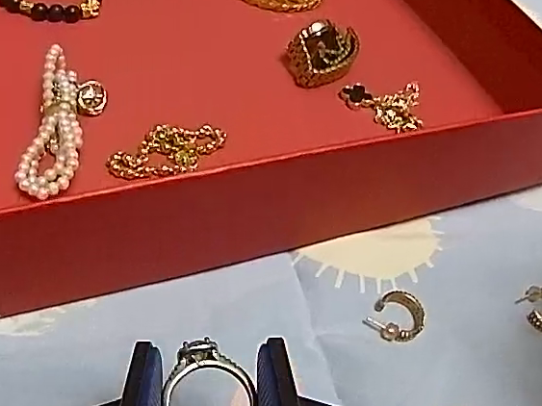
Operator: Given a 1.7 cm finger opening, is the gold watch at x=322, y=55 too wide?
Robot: Yes.
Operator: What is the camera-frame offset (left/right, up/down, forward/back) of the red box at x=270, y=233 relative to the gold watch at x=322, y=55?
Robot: 3.1 cm left, 7.7 cm down, 6.9 cm back.
